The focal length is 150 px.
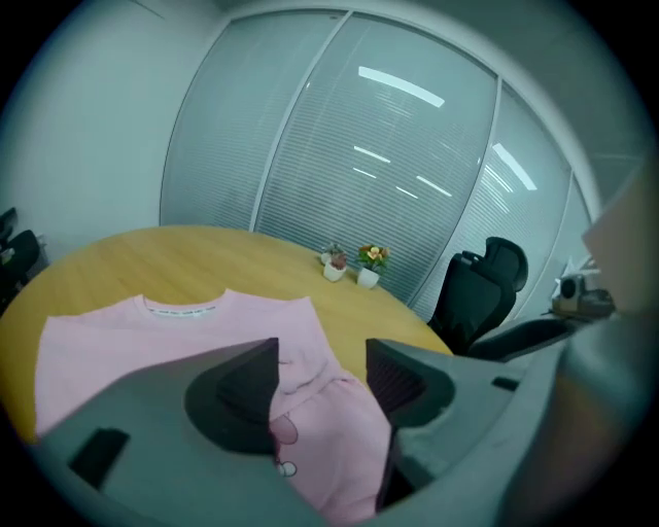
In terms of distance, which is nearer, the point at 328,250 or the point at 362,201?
the point at 328,250

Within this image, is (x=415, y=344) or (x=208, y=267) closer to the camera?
(x=208, y=267)

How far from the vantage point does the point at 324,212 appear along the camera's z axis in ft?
2.684

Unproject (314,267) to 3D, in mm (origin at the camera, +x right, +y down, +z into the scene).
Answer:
(-43, 14, 525)

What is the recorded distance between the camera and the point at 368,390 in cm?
18.6

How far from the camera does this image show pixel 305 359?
0.203m

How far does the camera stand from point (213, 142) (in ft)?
2.387

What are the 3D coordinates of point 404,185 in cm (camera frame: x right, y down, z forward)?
(39.8, -40.0, 70.7)

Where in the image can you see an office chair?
(484, 289)

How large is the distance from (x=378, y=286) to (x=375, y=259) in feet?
0.503

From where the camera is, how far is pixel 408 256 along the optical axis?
0.826 m

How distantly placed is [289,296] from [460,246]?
0.964 m

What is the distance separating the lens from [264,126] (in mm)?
672

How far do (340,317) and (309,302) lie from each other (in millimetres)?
85

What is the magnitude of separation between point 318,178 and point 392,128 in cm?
47.6

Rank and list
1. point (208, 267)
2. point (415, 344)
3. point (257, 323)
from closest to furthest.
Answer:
point (257, 323)
point (208, 267)
point (415, 344)

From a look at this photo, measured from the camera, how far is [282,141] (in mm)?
710

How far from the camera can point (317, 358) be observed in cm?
20.8
